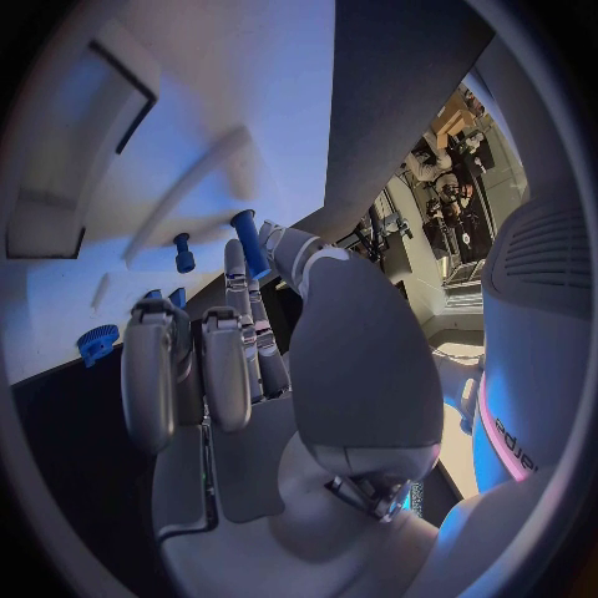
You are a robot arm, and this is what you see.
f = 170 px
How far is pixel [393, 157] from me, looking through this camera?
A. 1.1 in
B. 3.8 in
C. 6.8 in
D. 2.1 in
C

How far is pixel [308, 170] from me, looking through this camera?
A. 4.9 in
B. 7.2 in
A

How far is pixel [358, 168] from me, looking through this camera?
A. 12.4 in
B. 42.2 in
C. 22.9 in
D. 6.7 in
D

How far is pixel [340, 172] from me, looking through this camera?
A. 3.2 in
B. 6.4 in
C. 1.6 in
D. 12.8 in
B

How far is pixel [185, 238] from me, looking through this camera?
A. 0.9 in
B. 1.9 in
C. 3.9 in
C

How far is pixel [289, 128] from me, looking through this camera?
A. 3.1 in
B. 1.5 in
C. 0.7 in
A

